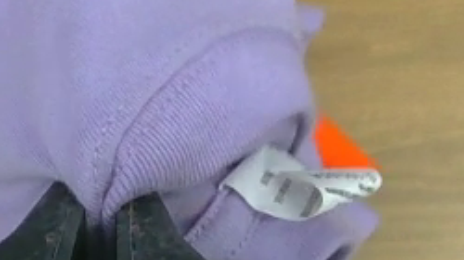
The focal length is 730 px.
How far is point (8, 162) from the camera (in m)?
0.136
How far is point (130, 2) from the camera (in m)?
0.136
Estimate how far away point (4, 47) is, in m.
0.142
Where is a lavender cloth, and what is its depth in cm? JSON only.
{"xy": [106, 38], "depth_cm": 13.2}
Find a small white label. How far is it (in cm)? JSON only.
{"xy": [271, 181], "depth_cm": 14.3}
